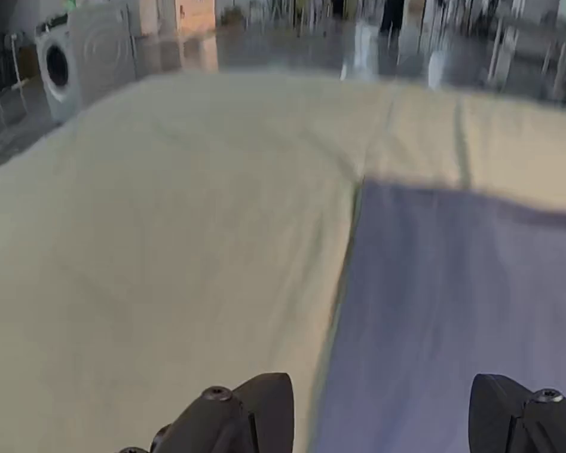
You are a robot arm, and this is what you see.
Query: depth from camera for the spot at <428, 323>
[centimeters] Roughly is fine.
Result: 29 cm.
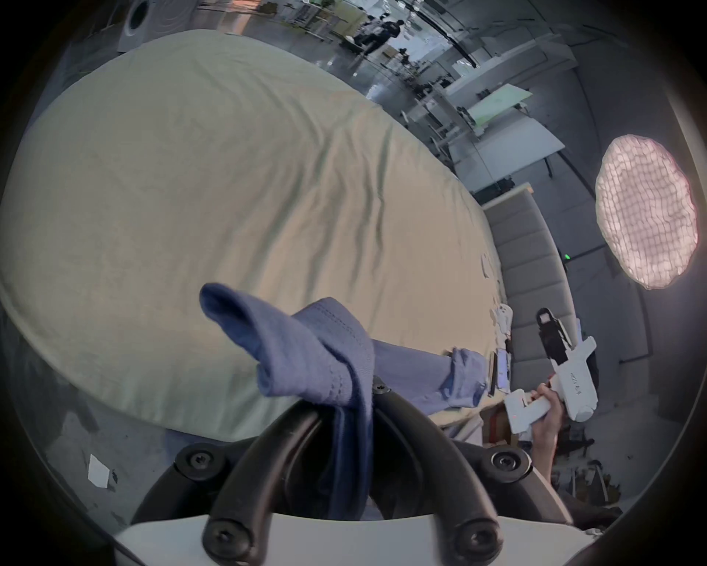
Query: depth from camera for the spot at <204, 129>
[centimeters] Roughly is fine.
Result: 23 cm.
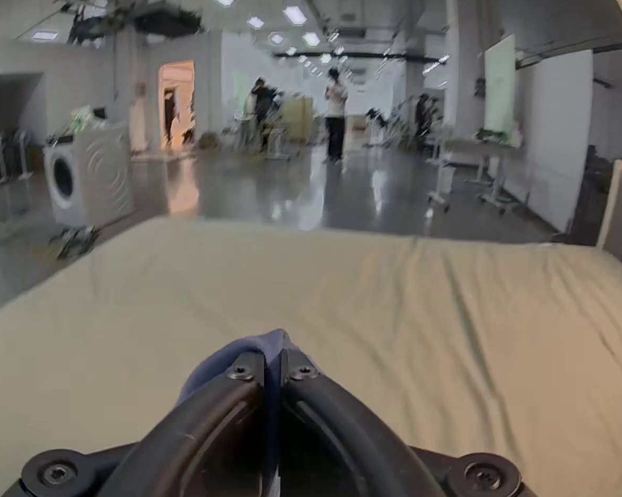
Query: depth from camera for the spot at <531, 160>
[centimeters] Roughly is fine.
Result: 292 cm.
